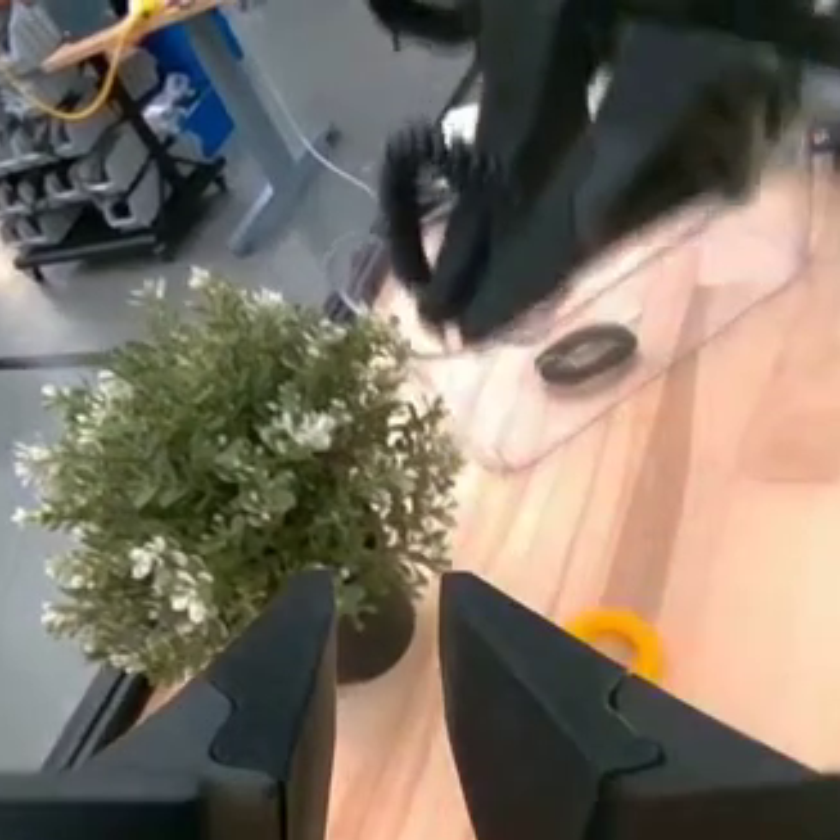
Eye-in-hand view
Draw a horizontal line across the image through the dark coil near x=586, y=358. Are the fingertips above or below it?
below
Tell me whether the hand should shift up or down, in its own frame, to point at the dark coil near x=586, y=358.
down
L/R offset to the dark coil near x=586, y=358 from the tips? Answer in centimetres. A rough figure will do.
right 16
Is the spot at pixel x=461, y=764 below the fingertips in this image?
yes
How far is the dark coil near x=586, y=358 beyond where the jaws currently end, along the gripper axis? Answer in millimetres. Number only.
410
